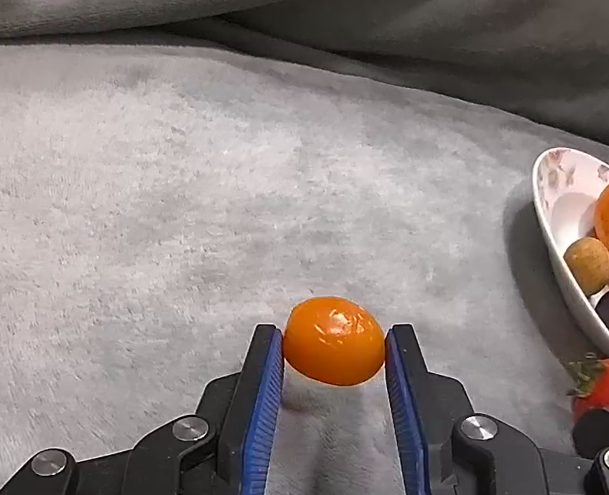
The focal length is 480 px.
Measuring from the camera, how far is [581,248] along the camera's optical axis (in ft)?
0.69

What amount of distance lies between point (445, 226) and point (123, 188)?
0.14 metres

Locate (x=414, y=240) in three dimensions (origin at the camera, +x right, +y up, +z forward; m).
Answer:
(0.048, 0.003, 0.205)

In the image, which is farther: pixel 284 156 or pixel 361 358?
pixel 284 156

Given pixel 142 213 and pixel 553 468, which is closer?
pixel 553 468

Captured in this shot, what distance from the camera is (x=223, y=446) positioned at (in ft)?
0.26

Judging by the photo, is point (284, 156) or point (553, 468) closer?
point (553, 468)

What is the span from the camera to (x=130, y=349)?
0.13 m

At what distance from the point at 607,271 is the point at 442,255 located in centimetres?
9.2

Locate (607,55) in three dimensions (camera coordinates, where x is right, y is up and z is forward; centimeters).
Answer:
(23.7, 14.8, 29.4)

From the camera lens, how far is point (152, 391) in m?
0.13

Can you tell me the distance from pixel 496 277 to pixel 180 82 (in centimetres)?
17.6

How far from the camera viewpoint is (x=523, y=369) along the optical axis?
0.593 ft

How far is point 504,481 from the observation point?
0.06 m

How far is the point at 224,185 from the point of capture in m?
0.18

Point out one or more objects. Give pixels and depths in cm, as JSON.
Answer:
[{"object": "small tangerine", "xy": [335, 338], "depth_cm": 11.6}, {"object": "grey blanket", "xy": [36, 244], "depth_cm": 14.0}]

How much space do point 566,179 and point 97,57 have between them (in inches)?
10.63

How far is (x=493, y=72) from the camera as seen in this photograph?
0.30 m
